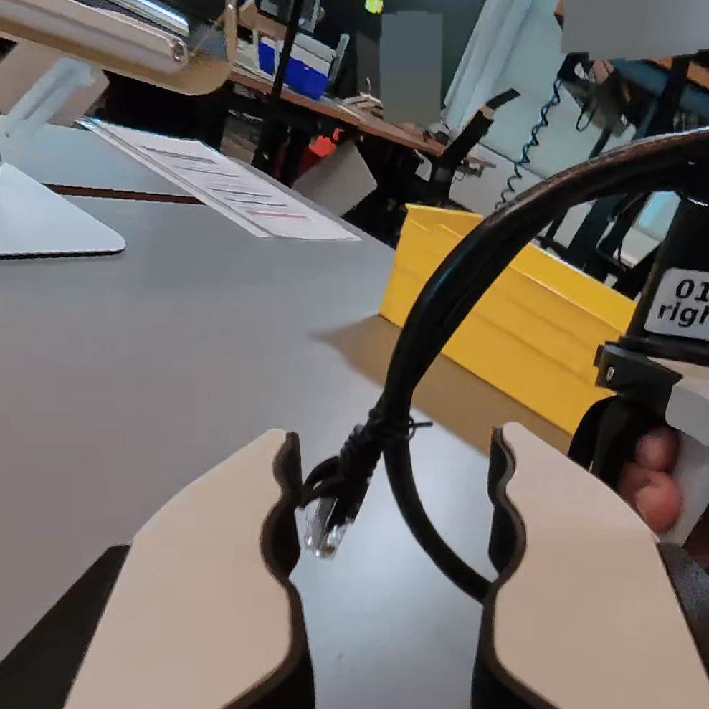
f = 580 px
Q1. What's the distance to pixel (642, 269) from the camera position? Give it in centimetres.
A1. approx. 203.8 centimetres

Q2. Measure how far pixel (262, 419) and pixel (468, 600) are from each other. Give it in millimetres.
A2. approx. 155 millimetres

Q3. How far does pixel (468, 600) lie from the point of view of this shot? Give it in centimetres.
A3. approx. 26.1 centimetres

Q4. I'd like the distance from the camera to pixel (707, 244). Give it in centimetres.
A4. approx. 24.8 centimetres

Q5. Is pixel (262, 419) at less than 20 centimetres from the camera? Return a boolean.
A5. false

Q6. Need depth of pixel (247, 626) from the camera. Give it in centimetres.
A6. approx. 7.3 centimetres

